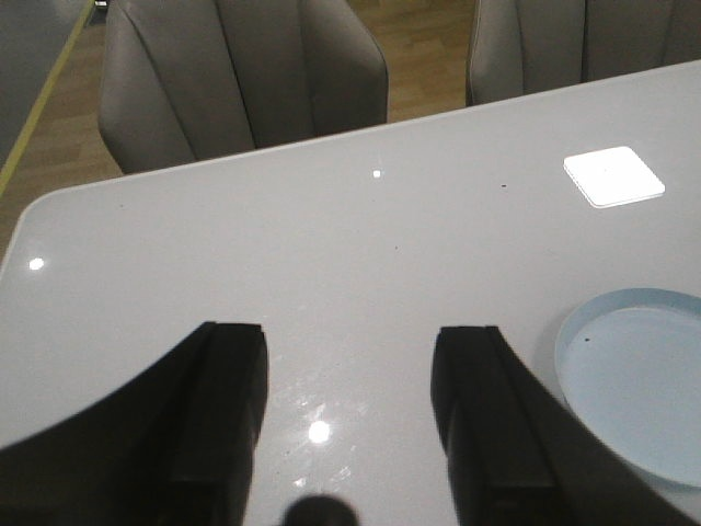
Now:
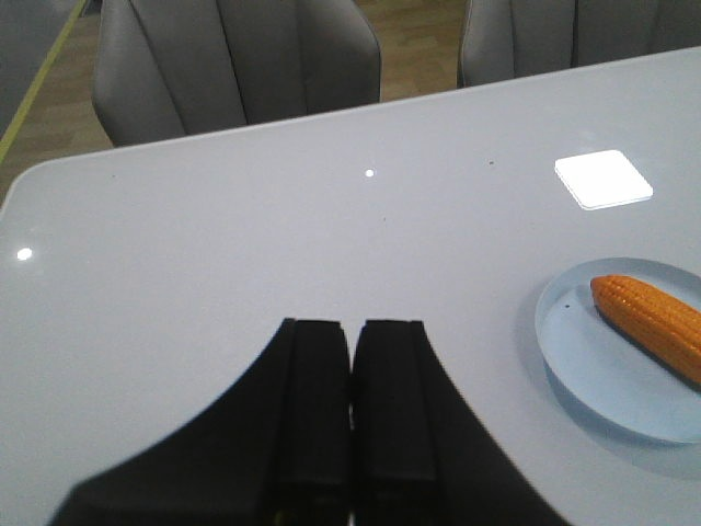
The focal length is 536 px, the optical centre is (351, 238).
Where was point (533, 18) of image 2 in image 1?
[542, 31]
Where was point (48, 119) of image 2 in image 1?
[56, 133]
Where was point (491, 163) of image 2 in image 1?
[503, 187]
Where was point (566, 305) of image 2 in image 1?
[586, 338]
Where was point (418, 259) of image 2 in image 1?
[431, 290]
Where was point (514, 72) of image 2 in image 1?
[523, 88]
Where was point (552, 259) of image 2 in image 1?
[569, 289]
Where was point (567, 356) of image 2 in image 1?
[588, 395]
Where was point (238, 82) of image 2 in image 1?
[244, 101]
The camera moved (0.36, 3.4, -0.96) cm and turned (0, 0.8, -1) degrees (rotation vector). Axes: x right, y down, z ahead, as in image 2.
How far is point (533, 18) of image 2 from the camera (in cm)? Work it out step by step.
In image 1: (542, 31)
Lens distortion: small
With the camera's turn undone = (542, 31) rotated by (0, -0.8, 1) degrees = (537, 35)
Shift in y = 35 - 18 = 17 px
Pixels from centre = 35 - 238 = -203 px
Depth = (focal length * move down - pixels from centre * move ahead) / shift = (536 * 3.4 - (-203) * (-0.96)) / 17 = (1822.4 - 194.88) / 17 = 1627.52 / 17 = 95.7 cm
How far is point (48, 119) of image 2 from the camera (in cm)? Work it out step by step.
In image 1: (56, 133)
Lens distortion: small
With the camera's turn undone = (56, 133) rotated by (0, -0.8, 1) degrees = (48, 127)
Shift in y = 127 - 119 = 8 px, too small to triangulate
Depth by eye ~ 248.6 cm
